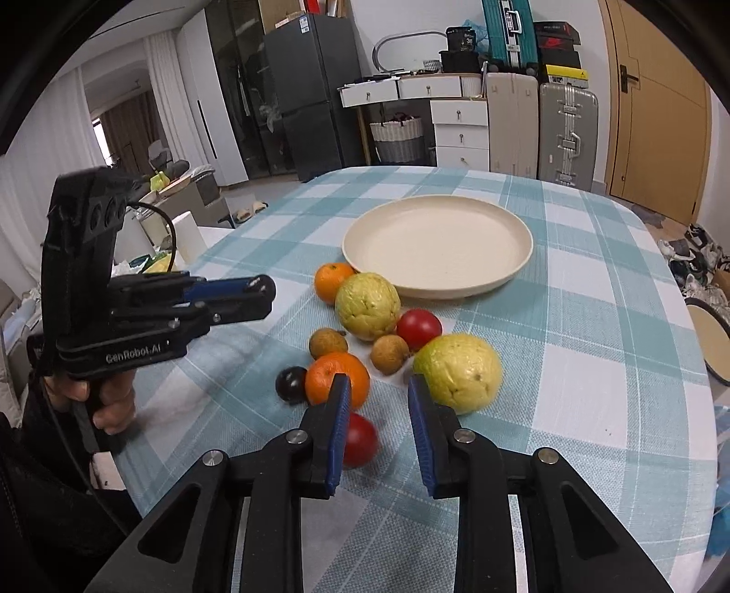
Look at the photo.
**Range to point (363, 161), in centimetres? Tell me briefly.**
Relative to the camera, point (363, 161) sits at a depth of 212.8 cm.

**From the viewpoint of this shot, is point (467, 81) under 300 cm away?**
yep

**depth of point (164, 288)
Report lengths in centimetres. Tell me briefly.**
The z-distance from the camera to point (164, 288) is 15.5 cm.

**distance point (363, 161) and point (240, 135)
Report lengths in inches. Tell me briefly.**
Between point (363, 161) and point (240, 135), the distance is 61.6 in.

